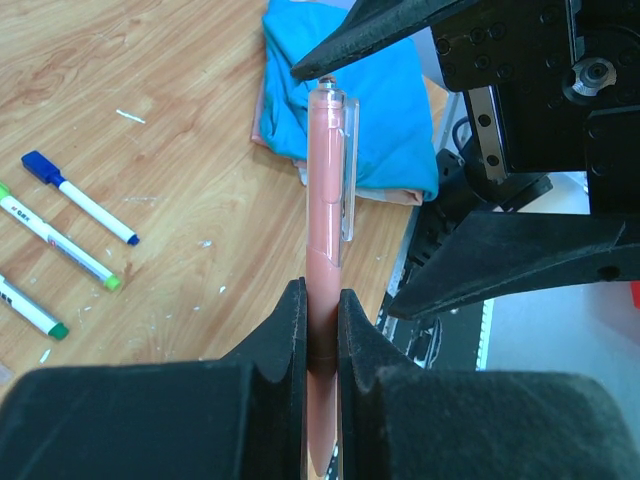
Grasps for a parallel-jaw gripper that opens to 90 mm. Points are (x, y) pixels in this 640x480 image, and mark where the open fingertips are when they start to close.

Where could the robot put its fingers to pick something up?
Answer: [[65, 215], [98, 192]]

